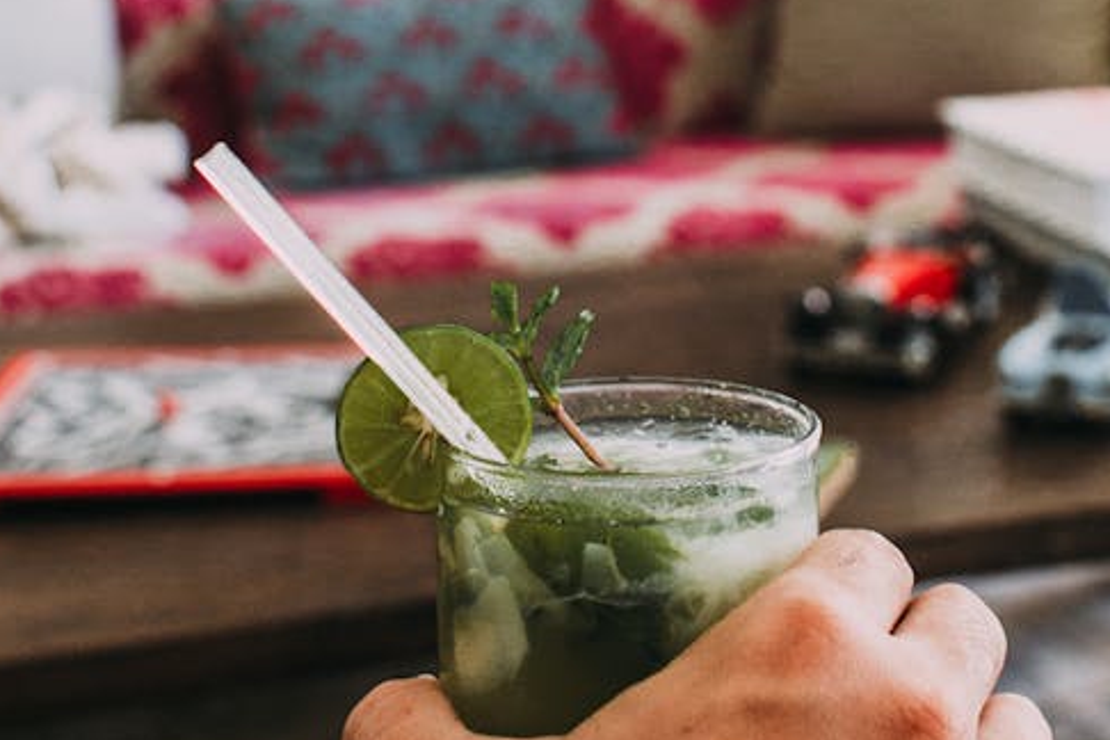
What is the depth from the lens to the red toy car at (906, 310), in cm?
157.0
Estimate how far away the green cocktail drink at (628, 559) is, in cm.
45.5
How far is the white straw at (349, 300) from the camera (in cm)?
44.7
